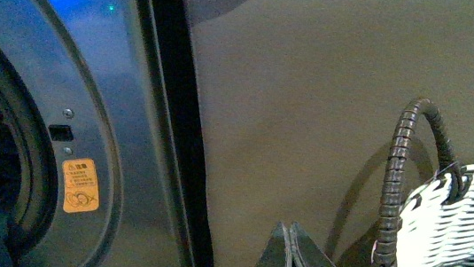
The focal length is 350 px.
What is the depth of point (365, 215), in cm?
36.3
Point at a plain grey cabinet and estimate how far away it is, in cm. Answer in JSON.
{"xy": [321, 93], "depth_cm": 29.8}
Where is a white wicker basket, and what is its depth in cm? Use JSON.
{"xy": [470, 244], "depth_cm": 37.1}
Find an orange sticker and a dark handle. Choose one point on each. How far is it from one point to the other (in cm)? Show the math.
Orange sticker: pixel (79, 184), depth ≈ 34.4 cm
Dark handle: pixel (401, 172), depth ≈ 20.6 cm
Offset in the image plane ≈ 25.7 cm
Depth offset = 34.4 - 20.6 = 13.8 cm
Straight-line distance = √(offset in the image plane² + depth offset²) = √(25.7² + 13.8²) = 29.2 cm
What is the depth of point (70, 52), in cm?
27.4
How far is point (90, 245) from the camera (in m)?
0.383
